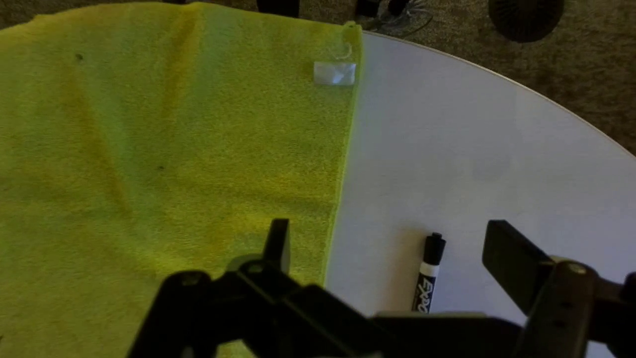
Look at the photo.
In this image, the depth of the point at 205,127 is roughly 31.9 cm.
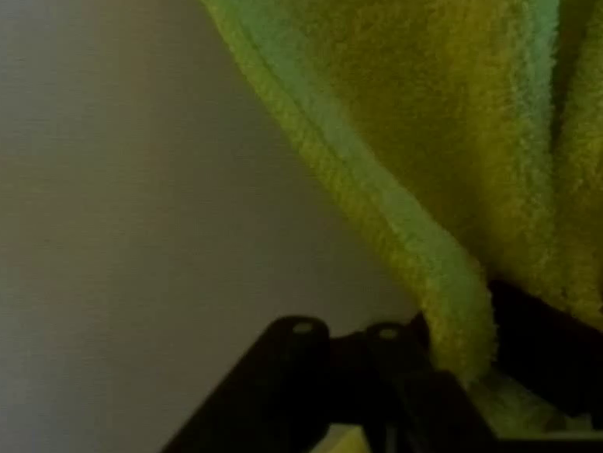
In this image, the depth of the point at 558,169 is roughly 13.8 cm.
